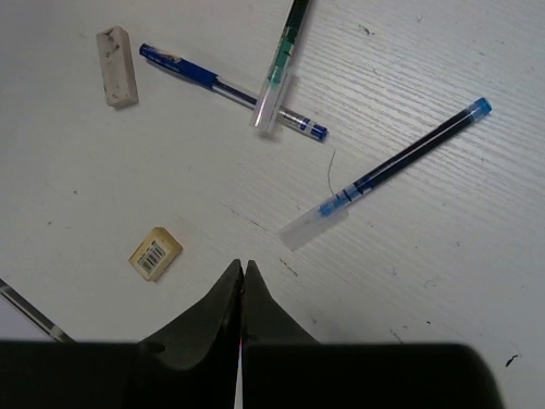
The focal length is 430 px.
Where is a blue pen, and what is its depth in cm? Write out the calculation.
Pixel: (327, 212)
Edge pixels: (284, 243), (488, 103)
Apparent span = sqrt((488 - 284)^2 + (243 - 103)^2) = 247 px
Actual span ≈ 14.2 cm
Depth = focal length * actual span / apparent span = 430 * 14.2 / 247 = 24.7 cm
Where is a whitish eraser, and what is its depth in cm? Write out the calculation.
Pixel: (112, 41)
Edge pixels: (111, 28), (123, 106)
Apparent span = sqrt((123 - 111)^2 + (106 - 28)^2) = 79 px
Actual span ≈ 5.7 cm
Depth = focal length * actual span / apparent span = 430 * 5.7 / 79 = 31.0 cm
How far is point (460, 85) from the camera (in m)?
0.241
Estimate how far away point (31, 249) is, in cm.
34.4
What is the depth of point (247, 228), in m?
0.284
